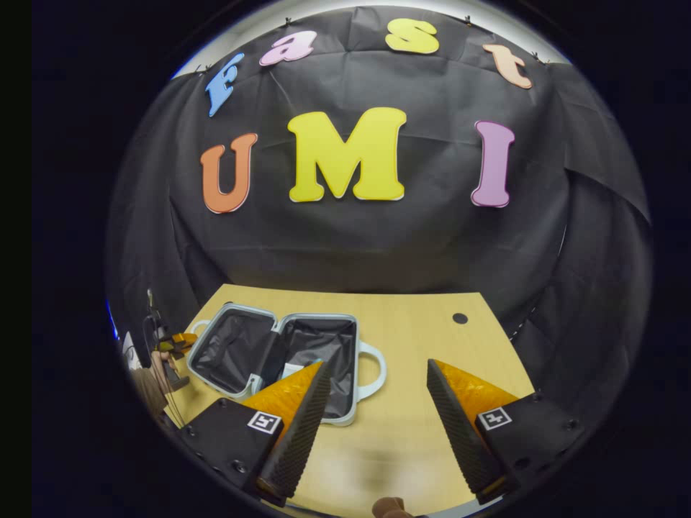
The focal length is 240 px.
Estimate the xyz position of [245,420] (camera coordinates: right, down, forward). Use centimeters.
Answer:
(-4.3, 7.0, 6.5)

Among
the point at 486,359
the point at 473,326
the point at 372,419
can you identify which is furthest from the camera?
the point at 473,326

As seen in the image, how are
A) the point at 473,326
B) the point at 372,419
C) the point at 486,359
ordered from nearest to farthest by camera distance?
the point at 372,419
the point at 486,359
the point at 473,326

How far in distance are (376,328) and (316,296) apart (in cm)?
28.9

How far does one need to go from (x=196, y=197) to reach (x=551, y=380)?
1930 mm

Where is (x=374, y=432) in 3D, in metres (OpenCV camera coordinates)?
(0.051, 0.427, 0.379)

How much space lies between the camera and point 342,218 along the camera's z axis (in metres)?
0.76

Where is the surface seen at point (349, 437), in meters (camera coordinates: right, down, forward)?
(-0.006, 0.433, 0.371)

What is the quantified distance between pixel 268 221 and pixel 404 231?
47.6cm

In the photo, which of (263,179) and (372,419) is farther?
(263,179)

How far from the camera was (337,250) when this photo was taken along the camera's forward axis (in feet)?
2.69

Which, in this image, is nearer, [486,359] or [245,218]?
[486,359]

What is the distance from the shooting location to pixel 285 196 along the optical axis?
770 mm

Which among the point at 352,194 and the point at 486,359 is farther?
the point at 352,194

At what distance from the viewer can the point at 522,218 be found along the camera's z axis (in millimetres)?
681

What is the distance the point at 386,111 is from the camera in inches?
22.66

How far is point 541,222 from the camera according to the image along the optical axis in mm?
684

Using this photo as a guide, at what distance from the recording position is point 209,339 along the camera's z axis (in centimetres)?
58.4

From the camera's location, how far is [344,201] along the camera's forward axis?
0.74 m

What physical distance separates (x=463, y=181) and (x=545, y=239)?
467 millimetres

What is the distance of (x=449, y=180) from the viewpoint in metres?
0.64

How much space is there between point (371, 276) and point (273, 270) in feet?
1.25

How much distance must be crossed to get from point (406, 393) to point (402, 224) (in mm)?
559
